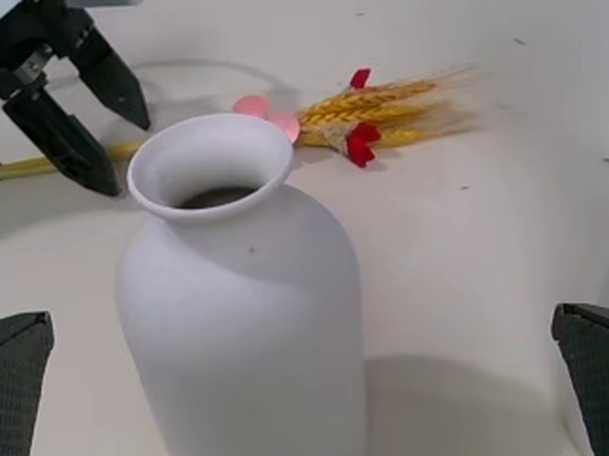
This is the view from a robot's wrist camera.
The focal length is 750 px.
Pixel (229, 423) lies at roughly 0.223 m from the camera.
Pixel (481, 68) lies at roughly 0.484 m from the camera.
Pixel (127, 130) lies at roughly 0.471 m from the camera.
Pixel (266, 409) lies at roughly 0.218 m from the camera.
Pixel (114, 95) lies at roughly 0.433 m from the camera.
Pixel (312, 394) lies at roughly 0.221 m from the camera.
